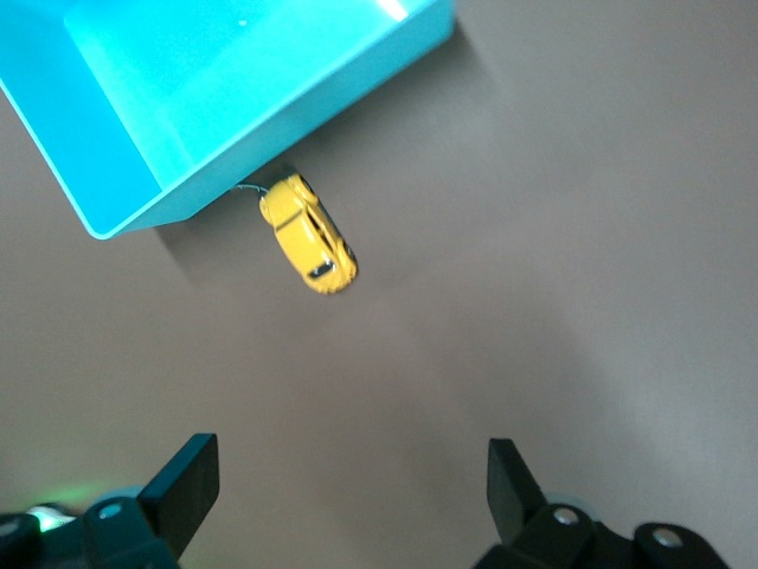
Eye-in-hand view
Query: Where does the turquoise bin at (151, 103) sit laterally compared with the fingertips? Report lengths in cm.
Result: Left by 21.2cm
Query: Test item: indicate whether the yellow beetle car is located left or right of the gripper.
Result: Left
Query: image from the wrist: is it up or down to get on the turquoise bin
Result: Up
